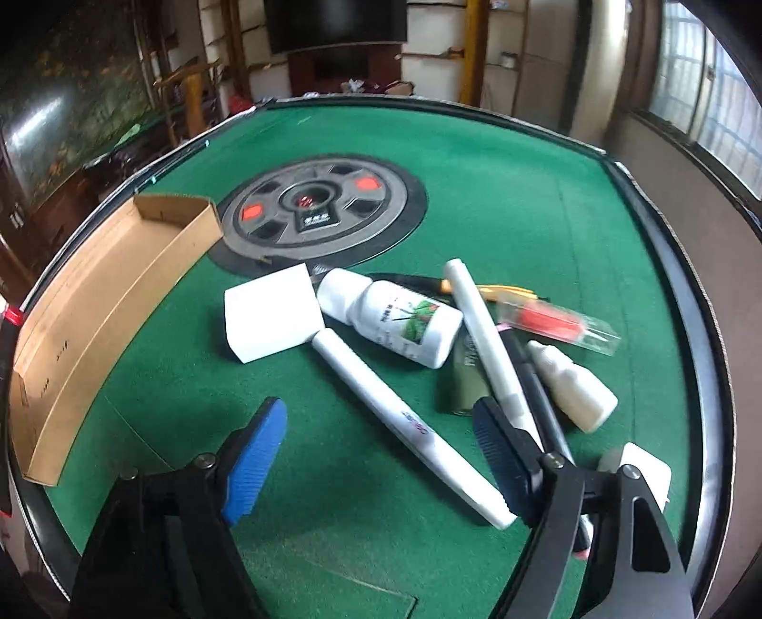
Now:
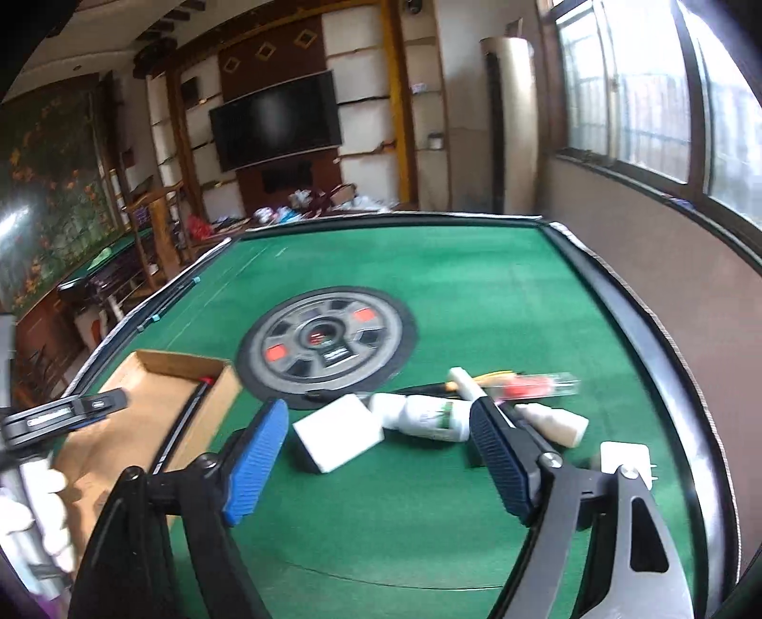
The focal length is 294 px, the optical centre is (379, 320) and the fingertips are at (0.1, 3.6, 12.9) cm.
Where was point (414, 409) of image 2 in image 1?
[376, 299]
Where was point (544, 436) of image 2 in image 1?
[552, 399]
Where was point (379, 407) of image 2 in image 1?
[330, 286]
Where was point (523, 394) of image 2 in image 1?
[542, 329]
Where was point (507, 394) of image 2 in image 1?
[521, 321]
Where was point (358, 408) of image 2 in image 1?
[304, 284]
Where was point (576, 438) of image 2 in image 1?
[597, 421]
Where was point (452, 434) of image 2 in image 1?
[425, 353]
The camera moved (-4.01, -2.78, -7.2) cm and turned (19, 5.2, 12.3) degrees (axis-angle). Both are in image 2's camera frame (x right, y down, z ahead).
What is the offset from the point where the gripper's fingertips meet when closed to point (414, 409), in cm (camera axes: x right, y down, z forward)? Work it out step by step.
Match in image 1: (376, 299)
Lens distortion: small
Without the rotation = (376, 299) rotated by (-19, -5.2, -12.3) degrees = (355, 402)
Parallax in x = 355 - 414 = -59 px
Pixels from centre = 355 - 379 = -24 px
Depth = (focal length × move right - pixels from centre × move ahead) / parallax = (294 × (-4.01) - (-24) × (-7.2)) / (-59) = (-1178.94 - 172.8) / (-59) = -1351.74 / (-59) = 22.9 cm
Right of the camera ≈ 2.8 cm
Down from the camera ≈ 7.1 cm
From the fingertips = (right, down, depth) - fingertips = (2.8, 7.1, 22.9) - (0.1, 3.6, 12.9) = (2.7, 3.5, 10.0) cm
Between the fingers? no
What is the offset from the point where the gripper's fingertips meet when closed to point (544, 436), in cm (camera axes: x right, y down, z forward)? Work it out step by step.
Match in image 1: (552, 399)
Lens distortion: too large to triangulate
Depth ≈ 20.4 cm
Right of the camera ≈ 13.8 cm
Down from the camera ≈ 9.7 cm
From the fingertips = (right, down, depth) - fingertips = (13.8, 9.7, 20.4) - (0.1, 3.6, 12.9) = (13.7, 6.1, 7.5) cm
Between the fingers? no
